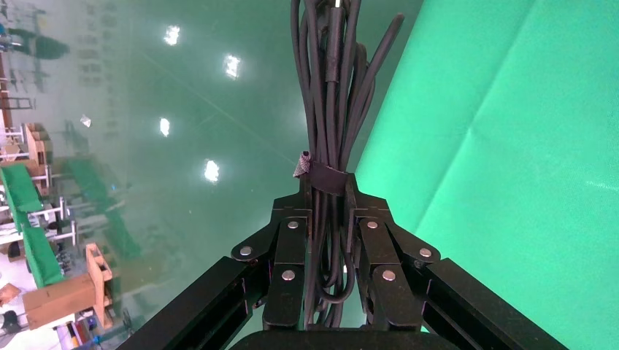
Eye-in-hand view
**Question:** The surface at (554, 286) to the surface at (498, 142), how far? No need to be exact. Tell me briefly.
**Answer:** My estimate is 0.17 meters.

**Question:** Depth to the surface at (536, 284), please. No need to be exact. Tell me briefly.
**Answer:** 0.35 meters, roughly.

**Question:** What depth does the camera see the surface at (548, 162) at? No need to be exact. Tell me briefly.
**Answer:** It's 0.32 meters away.

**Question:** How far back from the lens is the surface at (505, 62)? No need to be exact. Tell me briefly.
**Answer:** The camera is 0.33 meters from the surface at (505, 62).

